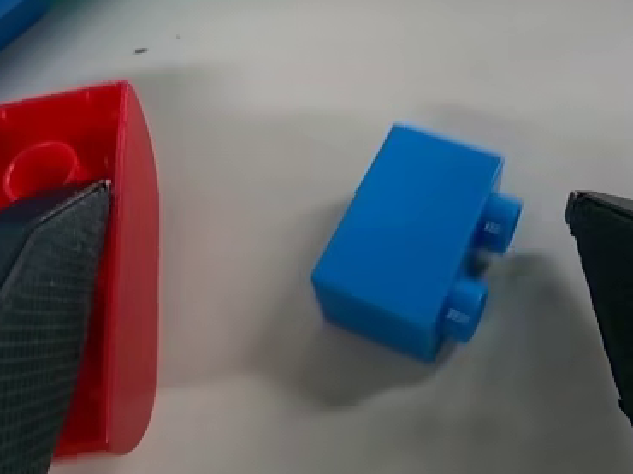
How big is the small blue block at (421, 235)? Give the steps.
Actual size: about 3.5 cm
Endpoints: (377, 341), (460, 142)
Apparent size = sqrt((460 - 377)^2 + (341 - 142)^2) = 216 px
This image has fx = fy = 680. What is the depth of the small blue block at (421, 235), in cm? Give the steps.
Distance from the camera = focal length * actual size / apparent size = 680 * 3.5 / 216 = 11.0 cm
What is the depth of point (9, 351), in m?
0.066
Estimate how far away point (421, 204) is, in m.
0.108
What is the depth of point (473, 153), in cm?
11.1
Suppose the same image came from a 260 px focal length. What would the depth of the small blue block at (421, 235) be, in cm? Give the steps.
Distance from the camera = focal length * actual size / apparent size = 260 * 3.5 / 216 = 4.2 cm
